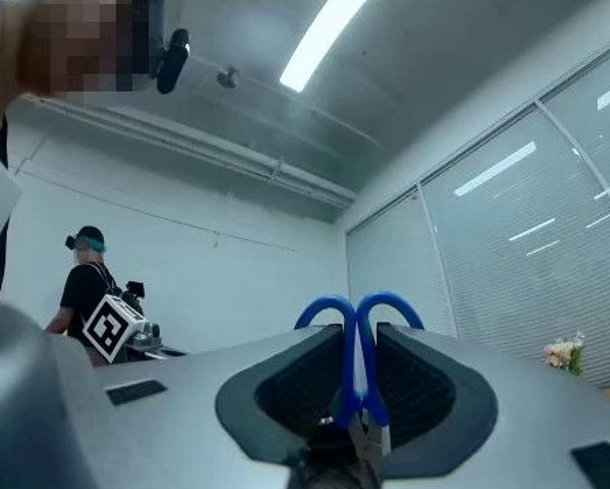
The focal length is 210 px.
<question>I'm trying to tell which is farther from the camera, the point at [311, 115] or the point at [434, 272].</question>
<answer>the point at [311, 115]</answer>
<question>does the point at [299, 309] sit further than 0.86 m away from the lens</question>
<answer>yes</answer>
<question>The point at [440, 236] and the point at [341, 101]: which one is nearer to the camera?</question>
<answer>the point at [440, 236]</answer>
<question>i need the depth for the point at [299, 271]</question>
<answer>2.24 m</answer>
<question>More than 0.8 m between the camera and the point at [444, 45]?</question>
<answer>yes</answer>
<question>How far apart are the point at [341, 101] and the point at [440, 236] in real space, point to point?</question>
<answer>1.84 m</answer>
